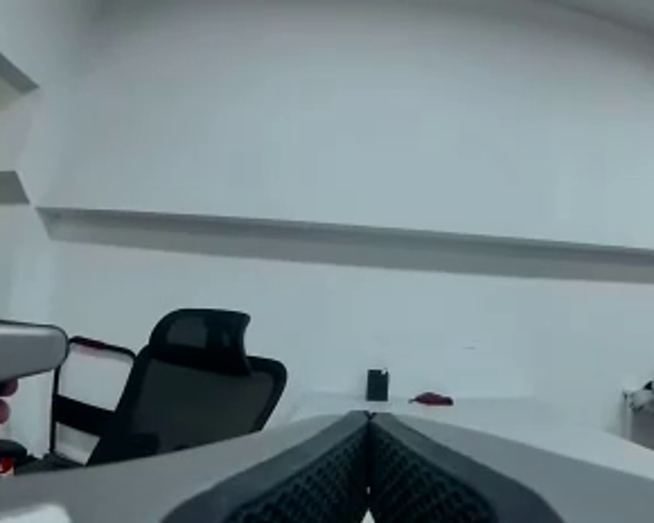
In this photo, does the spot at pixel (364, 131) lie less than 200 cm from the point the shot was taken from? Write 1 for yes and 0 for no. 0
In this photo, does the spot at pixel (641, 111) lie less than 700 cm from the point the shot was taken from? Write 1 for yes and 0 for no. 1
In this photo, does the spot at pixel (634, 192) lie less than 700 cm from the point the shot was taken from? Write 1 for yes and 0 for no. 1
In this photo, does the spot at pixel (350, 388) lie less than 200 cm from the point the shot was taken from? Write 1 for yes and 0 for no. 0
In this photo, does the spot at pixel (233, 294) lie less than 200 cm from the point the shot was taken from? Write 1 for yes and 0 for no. 0
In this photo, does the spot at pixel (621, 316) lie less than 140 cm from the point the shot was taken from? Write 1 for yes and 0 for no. 0
